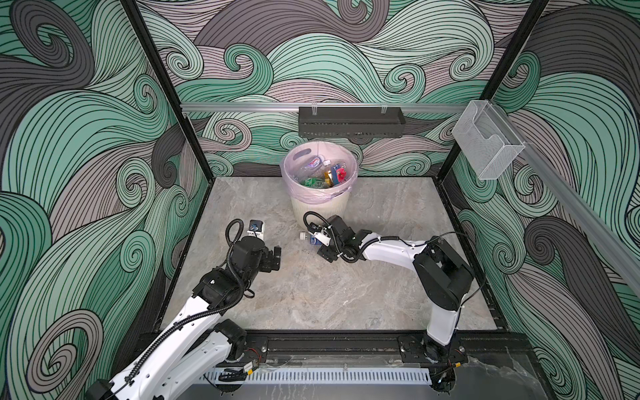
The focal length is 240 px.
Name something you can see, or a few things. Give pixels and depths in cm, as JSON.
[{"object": "black base rail", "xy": [257, 348], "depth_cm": 74.5}, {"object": "white slotted cable duct", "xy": [397, 376], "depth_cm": 70.9}]
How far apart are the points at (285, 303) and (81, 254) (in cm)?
57.8
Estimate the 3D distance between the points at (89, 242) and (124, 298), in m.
0.22
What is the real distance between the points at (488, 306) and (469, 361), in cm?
21.7
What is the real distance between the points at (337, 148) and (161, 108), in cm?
66.9
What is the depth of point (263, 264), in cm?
67.7
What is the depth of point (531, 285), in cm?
76.2
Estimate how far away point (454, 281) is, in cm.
49.0
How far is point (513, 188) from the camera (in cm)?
82.7
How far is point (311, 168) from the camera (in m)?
0.94
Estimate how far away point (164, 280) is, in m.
0.91
